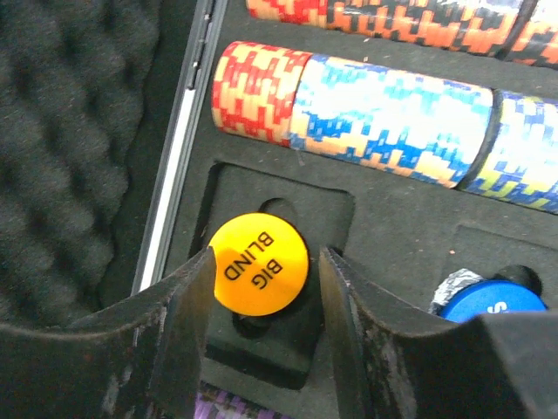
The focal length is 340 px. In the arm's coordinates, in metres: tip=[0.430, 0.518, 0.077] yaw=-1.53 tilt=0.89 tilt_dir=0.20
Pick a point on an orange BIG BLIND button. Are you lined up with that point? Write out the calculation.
Orange BIG BLIND button: at (260, 250)
Where the gripper would land if lowered vertically: (267, 256)
Error right in the picture ≈ -0.004 m
Error up in the picture ≈ 0.002 m
Picture right, in the arm's axes = (cos(yaw), sin(yaw)) = (cos(-1.53), sin(-1.53)) = (0.041, -0.999)
Picture up, in the arm's axes = (-sin(yaw), cos(yaw)) = (0.999, 0.041)
Move = error right × picture right + error up × picture up = -0.004 × (0.041, -0.999) + 0.002 × (0.999, 0.041) = (0.002, 0.004) m
Target = tip + move = (0.430, 0.518) + (0.002, 0.004) = (0.432, 0.522) m
Length of the move = √(0.002² + 0.004²) = 0.004 m
Lined up (within 0.02 m)? 0.004 < 0.02, so yes
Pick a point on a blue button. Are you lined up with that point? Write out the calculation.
Blue button: at (493, 297)
Where the gripper would land if lowered vertically: (267, 256)
Error right in the picture ≈ 0.092 m
Error up in the picture ≈ -0.017 m
Picture right, in the arm's axes = (cos(yaw), sin(yaw)) = (cos(-1.53), sin(-1.53)) = (0.041, -0.999)
Picture up, in the arm's axes = (-sin(yaw), cos(yaw)) = (0.999, 0.041)
Move = error right × picture right + error up × picture up = 0.092 × (0.041, -0.999) + (-0.017) × (0.999, 0.041) = (-0.013, -0.093) m
Target = tip + move = (0.430, 0.518) + (-0.013, -0.093) = (0.417, 0.425) m
Length of the move = √((-0.013)² + (-0.093)²) = 0.094 m
Lined up (within 0.02 m)? 0.094 ≥ 0.02, so no
